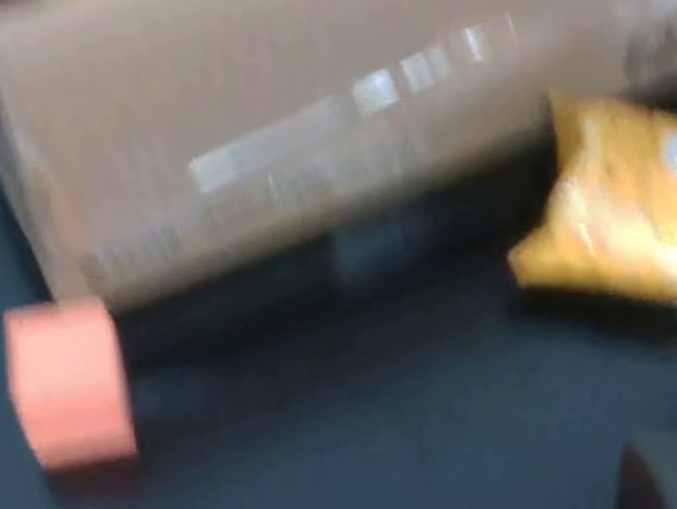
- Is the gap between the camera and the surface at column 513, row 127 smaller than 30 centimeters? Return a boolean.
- False
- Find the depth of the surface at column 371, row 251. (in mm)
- Roughly 515 millimeters.
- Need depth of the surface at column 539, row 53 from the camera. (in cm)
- It's about 50.0 centimeters away.
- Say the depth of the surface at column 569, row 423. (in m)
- The surface at column 569, row 423 sits about 0.466 meters away.
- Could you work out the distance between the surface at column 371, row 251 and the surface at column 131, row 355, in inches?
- Around 4.4 inches, point to point.
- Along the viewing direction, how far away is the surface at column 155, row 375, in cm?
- Maybe 47.4 centimeters.
